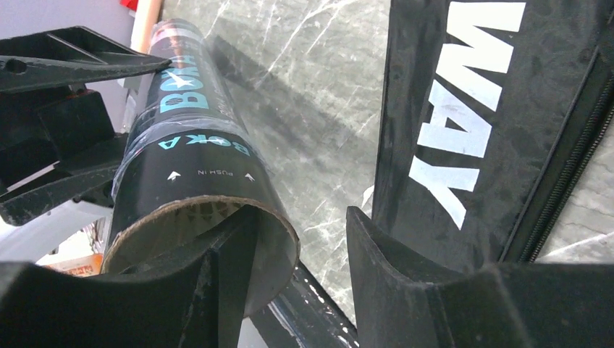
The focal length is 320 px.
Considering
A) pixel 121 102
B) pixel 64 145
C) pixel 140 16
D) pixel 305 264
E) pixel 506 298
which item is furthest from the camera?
pixel 121 102

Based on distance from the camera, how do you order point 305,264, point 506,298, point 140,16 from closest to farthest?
point 506,298
point 305,264
point 140,16

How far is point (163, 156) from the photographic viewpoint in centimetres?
11.4

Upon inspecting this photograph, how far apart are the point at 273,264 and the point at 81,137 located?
0.212m

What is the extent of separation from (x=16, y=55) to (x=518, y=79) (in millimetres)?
319

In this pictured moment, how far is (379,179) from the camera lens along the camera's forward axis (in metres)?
0.263

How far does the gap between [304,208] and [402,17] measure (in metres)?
0.201

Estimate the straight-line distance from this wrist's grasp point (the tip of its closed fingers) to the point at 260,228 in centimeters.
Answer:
2.1

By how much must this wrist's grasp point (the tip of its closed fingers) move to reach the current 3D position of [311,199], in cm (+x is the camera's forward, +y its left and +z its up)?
(18.1, -0.5, -1.0)

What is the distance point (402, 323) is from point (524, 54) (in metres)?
0.214

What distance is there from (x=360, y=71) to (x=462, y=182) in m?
0.131

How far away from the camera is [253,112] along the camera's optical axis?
0.386 metres

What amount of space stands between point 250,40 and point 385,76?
0.202m

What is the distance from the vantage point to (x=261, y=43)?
37.1cm

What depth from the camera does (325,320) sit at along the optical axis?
1.067 ft

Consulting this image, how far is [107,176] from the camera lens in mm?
232

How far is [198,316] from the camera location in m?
0.073

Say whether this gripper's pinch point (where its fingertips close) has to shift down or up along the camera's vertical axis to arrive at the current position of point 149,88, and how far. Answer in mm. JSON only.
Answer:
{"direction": "up", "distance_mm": 71}

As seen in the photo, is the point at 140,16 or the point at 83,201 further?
the point at 140,16

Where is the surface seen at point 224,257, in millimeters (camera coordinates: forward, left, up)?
(94, 27, -25)

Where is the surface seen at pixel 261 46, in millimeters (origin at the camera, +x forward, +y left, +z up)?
(370, 60, 149)

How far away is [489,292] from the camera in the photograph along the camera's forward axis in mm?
34

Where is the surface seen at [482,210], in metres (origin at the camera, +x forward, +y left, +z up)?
(0.216, -0.117, -0.026)

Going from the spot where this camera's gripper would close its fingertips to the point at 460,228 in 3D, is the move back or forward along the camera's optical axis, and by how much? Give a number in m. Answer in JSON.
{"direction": "forward", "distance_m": 0.076}

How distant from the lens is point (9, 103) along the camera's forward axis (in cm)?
19.8

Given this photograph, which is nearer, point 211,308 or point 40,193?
point 211,308

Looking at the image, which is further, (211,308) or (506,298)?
(211,308)
